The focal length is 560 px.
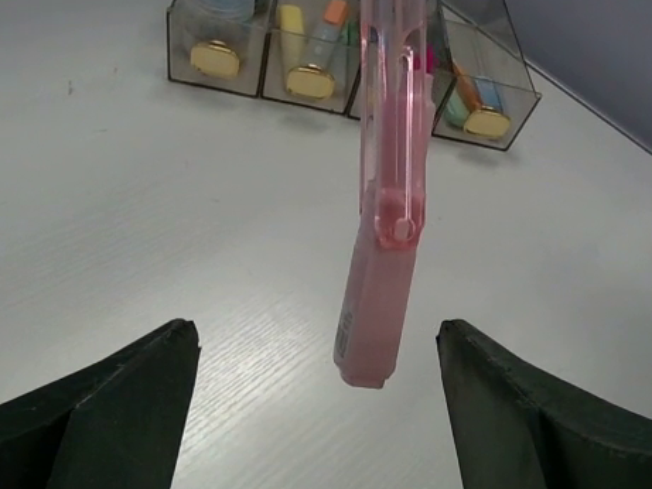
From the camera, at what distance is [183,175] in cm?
41.2

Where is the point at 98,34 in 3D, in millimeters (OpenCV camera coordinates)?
(-200, -184, 495)

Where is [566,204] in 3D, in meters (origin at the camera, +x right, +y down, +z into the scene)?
(0.217, -0.036, 0.495)

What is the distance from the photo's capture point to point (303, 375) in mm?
332

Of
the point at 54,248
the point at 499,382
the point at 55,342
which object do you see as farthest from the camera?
the point at 54,248

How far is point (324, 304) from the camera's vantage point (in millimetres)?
368

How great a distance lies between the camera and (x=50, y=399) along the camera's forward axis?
0.298ft

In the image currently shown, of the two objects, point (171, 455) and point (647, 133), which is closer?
point (171, 455)

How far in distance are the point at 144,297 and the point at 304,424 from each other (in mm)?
125

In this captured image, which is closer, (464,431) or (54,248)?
(464,431)

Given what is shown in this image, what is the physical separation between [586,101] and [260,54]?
0.39m

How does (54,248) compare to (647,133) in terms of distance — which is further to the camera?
(647,133)

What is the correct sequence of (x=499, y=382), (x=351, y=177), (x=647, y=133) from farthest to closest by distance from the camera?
(x=647, y=133) > (x=351, y=177) > (x=499, y=382)

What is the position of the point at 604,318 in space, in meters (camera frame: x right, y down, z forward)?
(0.214, 0.057, 0.417)

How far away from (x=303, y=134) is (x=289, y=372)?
22.0 centimetres

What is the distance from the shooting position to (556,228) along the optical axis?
18.59 inches

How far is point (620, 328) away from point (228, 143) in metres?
0.34

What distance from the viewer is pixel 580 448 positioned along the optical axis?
64 millimetres

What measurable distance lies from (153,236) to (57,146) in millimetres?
107

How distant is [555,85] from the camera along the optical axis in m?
0.65

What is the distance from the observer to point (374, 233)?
4.71 inches

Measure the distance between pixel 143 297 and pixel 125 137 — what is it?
14.6cm

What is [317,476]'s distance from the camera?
295mm
